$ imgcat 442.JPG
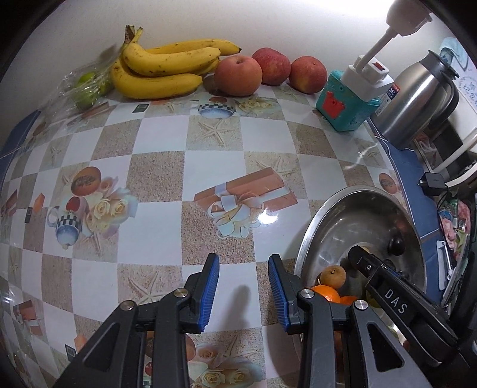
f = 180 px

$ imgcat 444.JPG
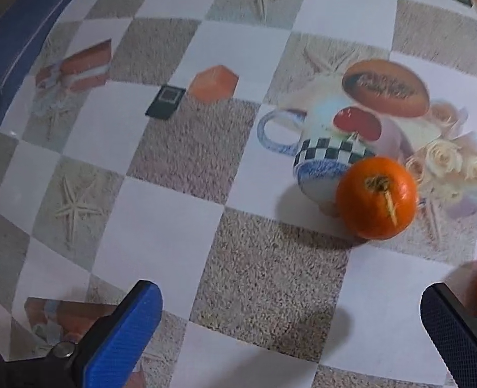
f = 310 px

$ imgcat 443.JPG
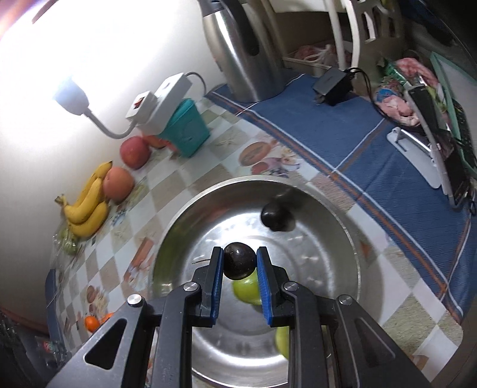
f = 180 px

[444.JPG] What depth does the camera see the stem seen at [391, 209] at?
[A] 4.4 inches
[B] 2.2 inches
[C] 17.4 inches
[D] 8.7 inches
[A] 4.4 inches
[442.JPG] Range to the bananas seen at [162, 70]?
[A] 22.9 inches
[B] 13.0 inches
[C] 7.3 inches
[C] 7.3 inches
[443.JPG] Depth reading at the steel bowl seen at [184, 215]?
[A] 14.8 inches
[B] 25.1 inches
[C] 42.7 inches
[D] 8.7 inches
[D] 8.7 inches
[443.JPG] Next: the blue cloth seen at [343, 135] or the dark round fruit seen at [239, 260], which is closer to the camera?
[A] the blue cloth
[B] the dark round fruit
[B] the dark round fruit
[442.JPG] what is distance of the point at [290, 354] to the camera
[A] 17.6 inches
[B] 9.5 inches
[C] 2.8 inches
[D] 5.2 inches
[D] 5.2 inches
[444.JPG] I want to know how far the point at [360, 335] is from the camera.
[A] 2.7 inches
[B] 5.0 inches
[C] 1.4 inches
[B] 5.0 inches
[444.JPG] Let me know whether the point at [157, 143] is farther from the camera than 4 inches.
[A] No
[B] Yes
[B] Yes
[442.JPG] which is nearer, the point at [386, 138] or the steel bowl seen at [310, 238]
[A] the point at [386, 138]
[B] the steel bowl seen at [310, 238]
[B] the steel bowl seen at [310, 238]
